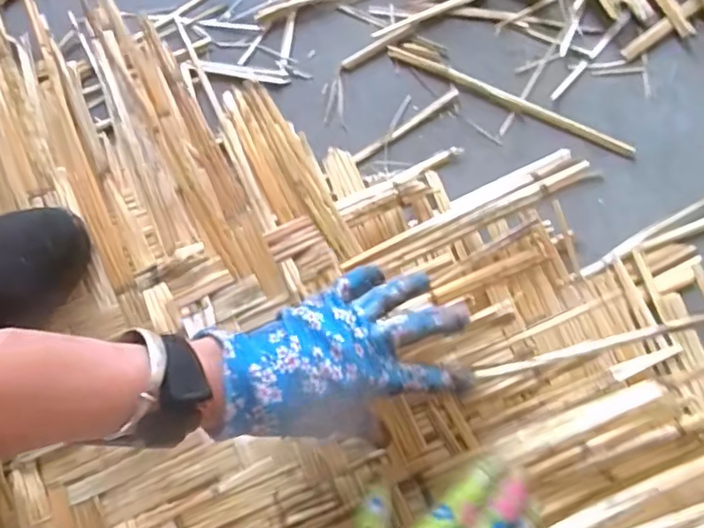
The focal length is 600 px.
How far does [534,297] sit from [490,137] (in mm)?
144

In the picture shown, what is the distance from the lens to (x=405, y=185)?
477 millimetres

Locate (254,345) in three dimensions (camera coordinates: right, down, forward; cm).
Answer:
(-6.0, 5.0, 37.0)

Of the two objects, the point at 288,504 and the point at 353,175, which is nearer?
the point at 288,504

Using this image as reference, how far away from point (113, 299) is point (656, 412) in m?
0.415

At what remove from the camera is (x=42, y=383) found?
0.286m

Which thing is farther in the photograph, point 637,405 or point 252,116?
point 252,116

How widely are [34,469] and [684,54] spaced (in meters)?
0.631

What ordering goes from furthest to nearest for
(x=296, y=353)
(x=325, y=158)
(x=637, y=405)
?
(x=325, y=158) > (x=637, y=405) > (x=296, y=353)

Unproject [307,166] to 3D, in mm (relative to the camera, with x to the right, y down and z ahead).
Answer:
(-36, -78, 481)

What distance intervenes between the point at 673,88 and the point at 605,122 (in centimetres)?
6.6

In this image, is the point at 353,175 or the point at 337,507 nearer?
the point at 337,507

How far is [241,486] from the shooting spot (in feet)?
1.478

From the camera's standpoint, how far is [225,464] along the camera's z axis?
17.89 inches

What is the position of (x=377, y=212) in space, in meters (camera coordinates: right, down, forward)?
(0.020, -0.041, 0.477)

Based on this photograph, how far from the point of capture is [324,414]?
373 mm

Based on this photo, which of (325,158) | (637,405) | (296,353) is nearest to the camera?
(296,353)

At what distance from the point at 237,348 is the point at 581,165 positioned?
0.925ft

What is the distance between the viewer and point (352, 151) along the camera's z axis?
514 millimetres

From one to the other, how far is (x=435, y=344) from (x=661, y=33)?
13.42 inches

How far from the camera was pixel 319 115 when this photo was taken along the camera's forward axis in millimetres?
521

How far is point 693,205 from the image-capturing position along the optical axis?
495 millimetres

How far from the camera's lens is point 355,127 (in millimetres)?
516
